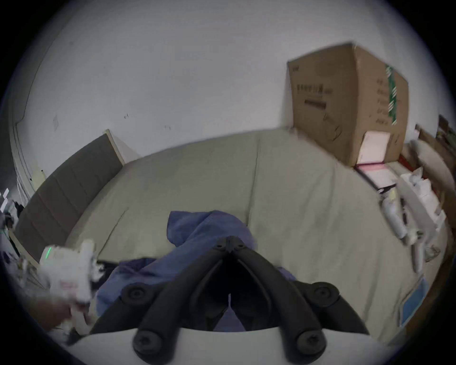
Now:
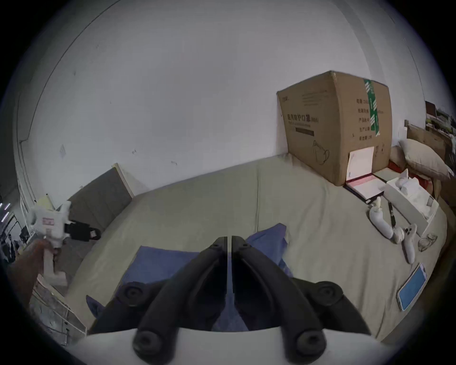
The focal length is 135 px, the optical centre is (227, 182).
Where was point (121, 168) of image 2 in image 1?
[112, 134]
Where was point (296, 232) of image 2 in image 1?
[298, 214]
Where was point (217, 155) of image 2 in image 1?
[214, 121]
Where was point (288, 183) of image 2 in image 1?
[291, 157]
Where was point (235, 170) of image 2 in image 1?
[232, 138]
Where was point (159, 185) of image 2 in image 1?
[151, 152]
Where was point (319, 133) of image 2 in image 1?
[331, 106]
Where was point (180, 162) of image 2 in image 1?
[174, 127]
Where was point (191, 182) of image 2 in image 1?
[183, 149]
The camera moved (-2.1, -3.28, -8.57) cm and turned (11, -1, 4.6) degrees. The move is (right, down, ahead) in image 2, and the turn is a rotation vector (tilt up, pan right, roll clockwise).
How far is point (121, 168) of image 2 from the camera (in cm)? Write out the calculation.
Match in image 1: (112, 134)
Lens distortion: too large to triangulate
Depth by eye ~ 103.9 cm
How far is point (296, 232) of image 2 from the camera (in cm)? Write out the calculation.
Match in image 1: (298, 214)
Lens distortion: too large to triangulate
Depth by eye ~ 37.0 cm
